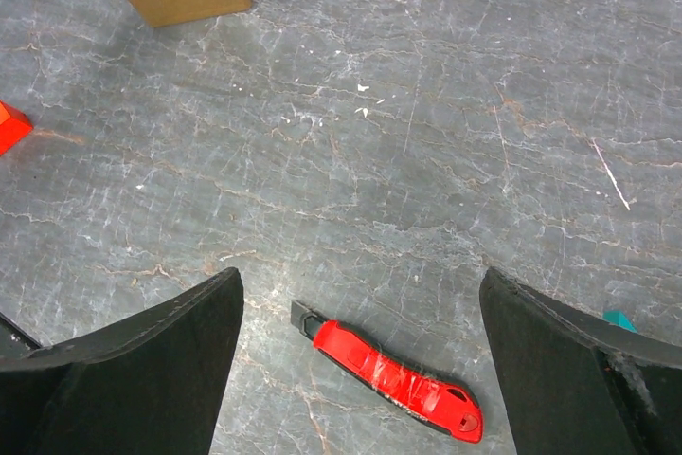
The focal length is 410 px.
fingertips → the small wooden cube at pixel column 0, row 125 (centimeters) = 42.6
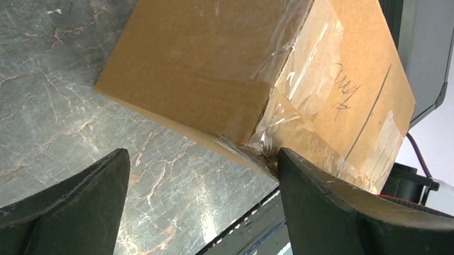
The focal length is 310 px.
fingertips → the box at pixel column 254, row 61 (centimeters) = 5.1
